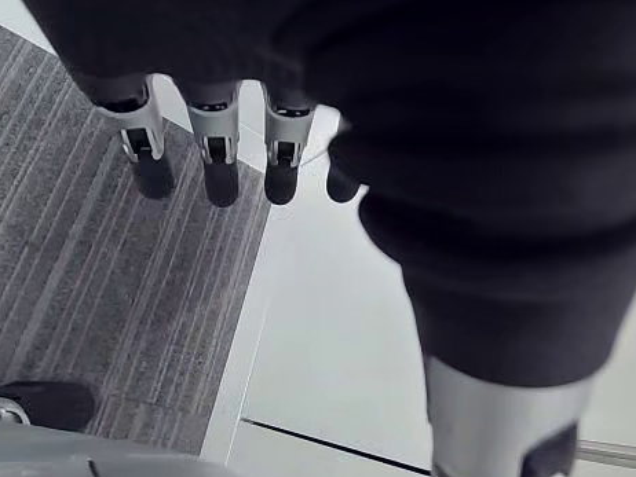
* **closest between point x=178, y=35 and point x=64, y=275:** point x=178, y=35
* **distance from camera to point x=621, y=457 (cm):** 22.4
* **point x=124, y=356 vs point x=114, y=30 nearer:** point x=114, y=30
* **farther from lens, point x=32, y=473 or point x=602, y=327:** point x=32, y=473
